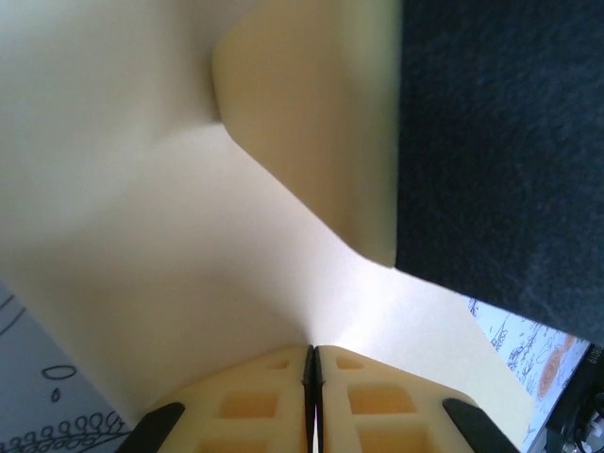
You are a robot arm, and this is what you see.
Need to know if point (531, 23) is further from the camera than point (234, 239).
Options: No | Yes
No

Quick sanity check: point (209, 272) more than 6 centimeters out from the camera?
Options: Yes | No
Yes

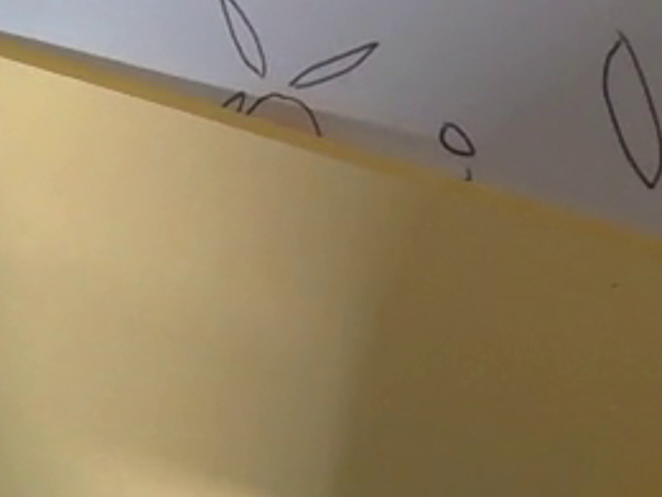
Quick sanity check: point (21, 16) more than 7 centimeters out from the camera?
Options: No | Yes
Yes

